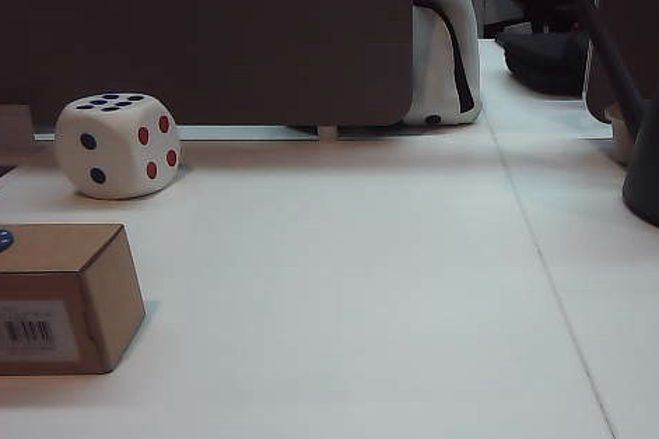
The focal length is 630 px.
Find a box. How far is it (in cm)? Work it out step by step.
Pixel: (53, 302)
Edge pixels: (53, 224), (53, 373)
Apparent size = 373 - 224 = 149 px
True size ≈ 9.0 cm
Distance = focal length · true size / apparent size = 630 · 9.0 / 149 = 38.1 cm
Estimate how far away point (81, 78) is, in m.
0.702
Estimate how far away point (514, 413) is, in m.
0.339
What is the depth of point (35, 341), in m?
0.357
